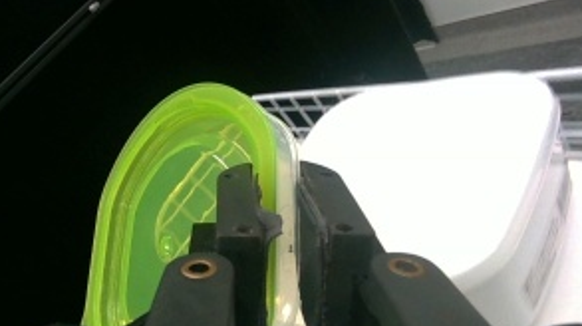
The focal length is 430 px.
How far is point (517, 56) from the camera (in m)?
1.51
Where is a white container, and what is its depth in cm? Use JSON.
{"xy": [441, 150], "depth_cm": 19.9}
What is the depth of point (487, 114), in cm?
19.4
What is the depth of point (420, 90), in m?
0.23
